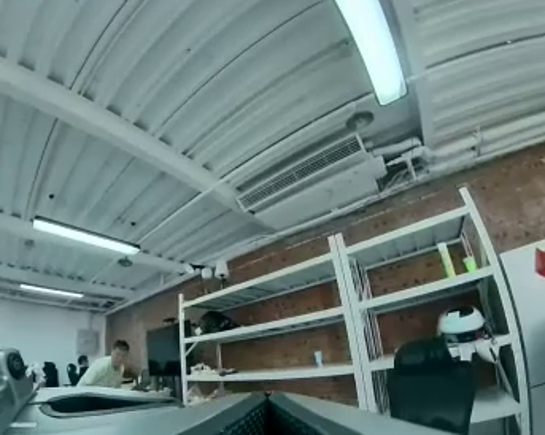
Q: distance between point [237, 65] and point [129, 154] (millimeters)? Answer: About 1196 millimeters.
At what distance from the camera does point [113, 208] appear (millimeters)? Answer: About 2554 millimeters.
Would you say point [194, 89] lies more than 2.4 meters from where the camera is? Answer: No.
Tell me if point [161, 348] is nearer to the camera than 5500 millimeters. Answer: Yes.
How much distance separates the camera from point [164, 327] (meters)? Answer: About 3.016 meters.
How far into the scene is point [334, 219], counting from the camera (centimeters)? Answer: About 265.9 centimeters.
